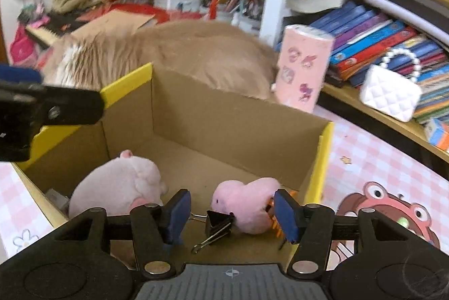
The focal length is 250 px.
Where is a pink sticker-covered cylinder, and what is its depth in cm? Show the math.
Pixel: (303, 68)
Edge pixels: (277, 63), (325, 73)
Span in pixels = sqrt((325 - 277)^2 + (73 - 63)^2) = 49 px
Physical span ≈ 8.5 cm
Depth = focal length * physical span / span in pixels = 250 * 8.5 / 49 = 43.4 cm
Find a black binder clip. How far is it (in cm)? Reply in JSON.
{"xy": [216, 227], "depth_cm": 23.1}
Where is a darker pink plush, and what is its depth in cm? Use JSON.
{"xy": [247, 203], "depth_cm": 24.0}
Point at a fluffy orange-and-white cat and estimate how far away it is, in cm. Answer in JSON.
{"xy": [179, 52], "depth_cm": 42.3}
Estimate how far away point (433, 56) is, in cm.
38.2
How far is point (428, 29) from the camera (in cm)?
35.2
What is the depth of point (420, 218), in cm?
29.9
